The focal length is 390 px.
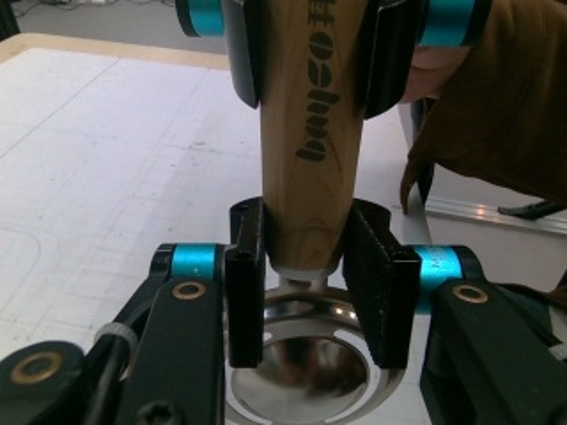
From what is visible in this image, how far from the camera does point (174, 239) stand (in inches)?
10.98

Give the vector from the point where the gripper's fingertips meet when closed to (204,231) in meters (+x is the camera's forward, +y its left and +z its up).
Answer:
(0.176, 0.065, -0.007)

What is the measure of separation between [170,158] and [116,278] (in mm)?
142

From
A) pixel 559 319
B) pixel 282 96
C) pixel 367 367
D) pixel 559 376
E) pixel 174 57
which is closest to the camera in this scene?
pixel 559 376

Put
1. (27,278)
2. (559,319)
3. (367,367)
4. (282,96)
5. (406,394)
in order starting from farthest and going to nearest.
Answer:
(559,319) > (27,278) > (406,394) > (367,367) > (282,96)

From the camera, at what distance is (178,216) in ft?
0.975

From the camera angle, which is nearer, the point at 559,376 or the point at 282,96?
the point at 559,376

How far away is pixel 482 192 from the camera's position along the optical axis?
1470 mm

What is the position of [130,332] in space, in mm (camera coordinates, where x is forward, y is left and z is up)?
(64, 26, -20)

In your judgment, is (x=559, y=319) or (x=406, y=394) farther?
(x=559, y=319)

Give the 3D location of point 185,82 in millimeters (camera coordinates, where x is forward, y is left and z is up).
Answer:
(476, 123, 163)

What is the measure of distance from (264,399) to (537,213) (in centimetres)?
152.5

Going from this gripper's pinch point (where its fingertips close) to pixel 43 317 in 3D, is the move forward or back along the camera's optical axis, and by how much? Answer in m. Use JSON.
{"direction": "forward", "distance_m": 0.109}

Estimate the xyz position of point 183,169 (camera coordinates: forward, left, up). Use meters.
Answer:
(0.344, 0.091, 0.039)

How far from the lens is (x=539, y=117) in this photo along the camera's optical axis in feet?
0.830

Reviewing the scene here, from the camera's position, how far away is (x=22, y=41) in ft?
1.761

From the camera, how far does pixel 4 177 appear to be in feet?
1.017

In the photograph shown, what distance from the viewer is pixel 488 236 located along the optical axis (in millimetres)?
1294

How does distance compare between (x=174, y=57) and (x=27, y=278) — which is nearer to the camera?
(x=27, y=278)

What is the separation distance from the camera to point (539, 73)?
0.777 ft

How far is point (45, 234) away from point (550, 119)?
35.4 cm

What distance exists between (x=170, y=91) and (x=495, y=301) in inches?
17.91

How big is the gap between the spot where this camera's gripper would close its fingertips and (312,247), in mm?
24

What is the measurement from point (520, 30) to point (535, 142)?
7.7 cm

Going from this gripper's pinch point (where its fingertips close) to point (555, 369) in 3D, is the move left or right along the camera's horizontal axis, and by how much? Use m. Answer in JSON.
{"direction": "right", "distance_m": 0.031}

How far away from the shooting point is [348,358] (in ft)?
0.351

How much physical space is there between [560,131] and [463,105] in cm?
7.2
